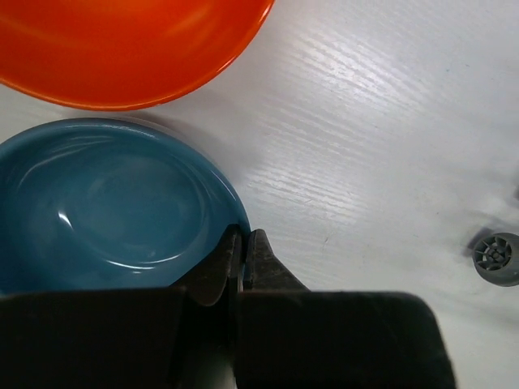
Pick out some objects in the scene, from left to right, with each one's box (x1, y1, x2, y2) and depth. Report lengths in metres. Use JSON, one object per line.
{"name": "orange bowl", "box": [0, 0, 274, 110], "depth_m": 0.122}
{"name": "gray plastic cylinder", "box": [473, 233, 519, 287], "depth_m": 0.208}

